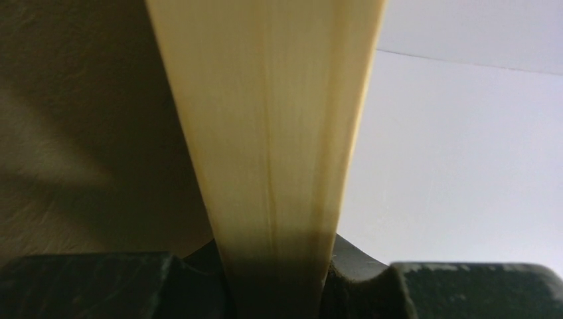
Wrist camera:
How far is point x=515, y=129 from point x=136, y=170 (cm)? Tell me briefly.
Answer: roughly 72.5cm
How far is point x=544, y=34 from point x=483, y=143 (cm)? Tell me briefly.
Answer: roughly 21.5cm
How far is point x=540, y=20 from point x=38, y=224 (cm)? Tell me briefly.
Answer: roughly 70.3cm
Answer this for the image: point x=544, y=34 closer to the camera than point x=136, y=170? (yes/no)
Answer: No
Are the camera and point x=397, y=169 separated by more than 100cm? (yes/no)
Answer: No
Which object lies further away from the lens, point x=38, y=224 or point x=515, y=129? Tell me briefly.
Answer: Point x=515, y=129, by depth.
